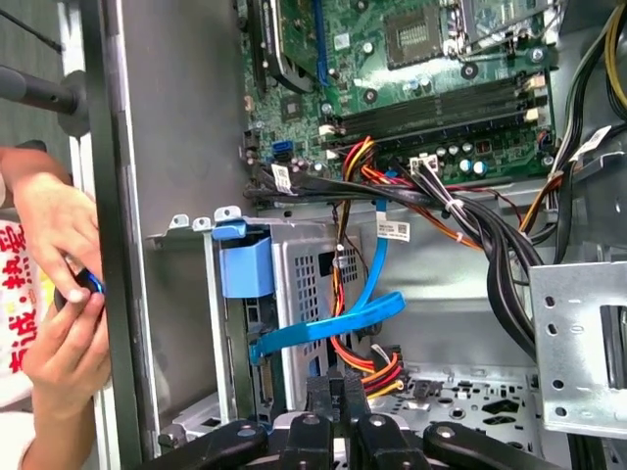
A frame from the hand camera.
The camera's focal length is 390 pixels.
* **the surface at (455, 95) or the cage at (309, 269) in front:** the cage at (309, 269)
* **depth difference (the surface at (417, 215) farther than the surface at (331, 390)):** 17.1 cm
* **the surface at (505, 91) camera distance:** 26.4 cm
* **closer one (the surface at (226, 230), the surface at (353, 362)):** the surface at (226, 230)
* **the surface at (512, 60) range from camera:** 26.7 cm
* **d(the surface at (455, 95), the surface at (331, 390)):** 23.1 cm
